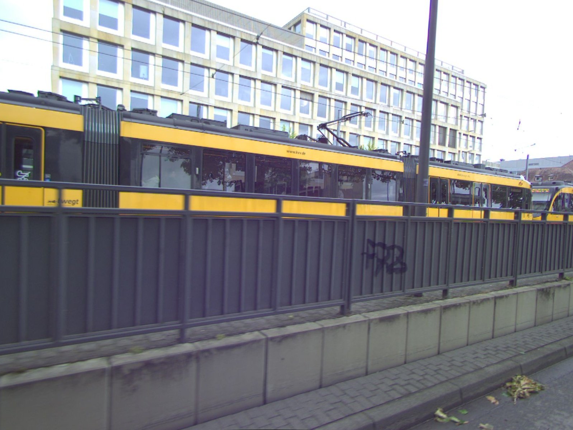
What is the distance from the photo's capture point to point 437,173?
54.8ft

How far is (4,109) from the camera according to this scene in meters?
7.77

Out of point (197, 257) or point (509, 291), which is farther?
point (509, 291)

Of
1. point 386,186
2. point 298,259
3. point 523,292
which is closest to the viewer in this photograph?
point 298,259

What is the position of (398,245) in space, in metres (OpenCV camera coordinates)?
(1.07, 0.29, 3.44)

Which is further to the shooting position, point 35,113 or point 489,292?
point 35,113

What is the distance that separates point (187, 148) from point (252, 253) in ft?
29.6

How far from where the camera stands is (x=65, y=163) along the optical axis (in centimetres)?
839

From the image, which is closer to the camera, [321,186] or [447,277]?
[447,277]

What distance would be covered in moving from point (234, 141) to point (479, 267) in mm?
8292

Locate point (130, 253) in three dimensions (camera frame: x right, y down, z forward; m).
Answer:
(-0.92, 0.22, 2.04)

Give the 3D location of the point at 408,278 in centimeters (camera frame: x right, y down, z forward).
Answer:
(120, 61, 353)

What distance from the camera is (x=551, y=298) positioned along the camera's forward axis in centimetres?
508

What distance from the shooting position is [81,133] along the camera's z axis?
8679mm

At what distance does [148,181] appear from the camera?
954cm

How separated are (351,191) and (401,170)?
3.19 meters

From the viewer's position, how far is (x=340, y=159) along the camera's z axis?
13.4m

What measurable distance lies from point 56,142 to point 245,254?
26.6 ft

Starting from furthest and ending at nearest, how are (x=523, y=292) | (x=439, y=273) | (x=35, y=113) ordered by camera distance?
(x=35, y=113), (x=523, y=292), (x=439, y=273)

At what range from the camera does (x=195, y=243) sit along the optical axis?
2.26 m

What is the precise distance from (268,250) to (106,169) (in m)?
8.13

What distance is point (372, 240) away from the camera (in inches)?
125

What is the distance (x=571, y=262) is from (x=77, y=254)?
6.82 metres
